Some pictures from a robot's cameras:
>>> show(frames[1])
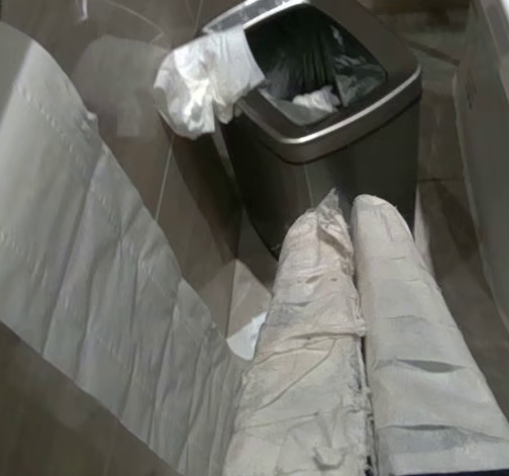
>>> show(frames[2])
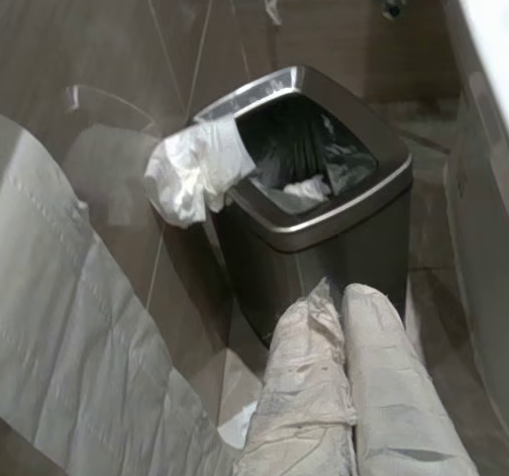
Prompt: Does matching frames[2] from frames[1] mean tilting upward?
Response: Yes

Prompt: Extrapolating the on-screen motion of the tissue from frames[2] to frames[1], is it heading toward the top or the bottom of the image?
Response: The top

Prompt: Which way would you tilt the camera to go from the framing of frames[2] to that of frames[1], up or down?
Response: Down

